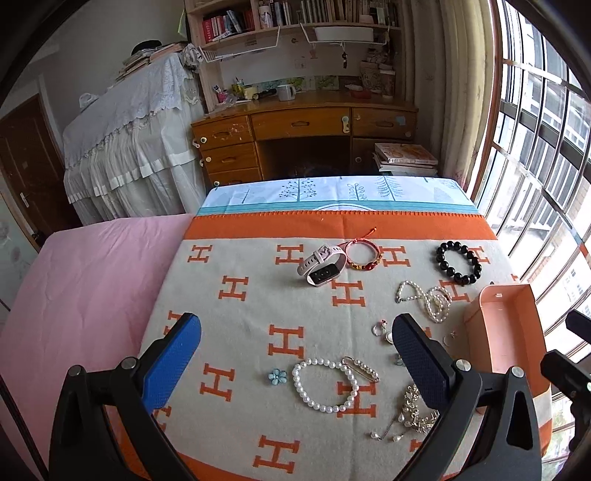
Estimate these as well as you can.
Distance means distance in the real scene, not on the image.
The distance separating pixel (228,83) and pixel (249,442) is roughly 177.2cm.
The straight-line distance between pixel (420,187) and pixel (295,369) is 47.7cm.
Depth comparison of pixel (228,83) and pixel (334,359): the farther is pixel (228,83).
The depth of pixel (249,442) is 18.9cm.
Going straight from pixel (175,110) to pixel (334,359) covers 139.5cm.
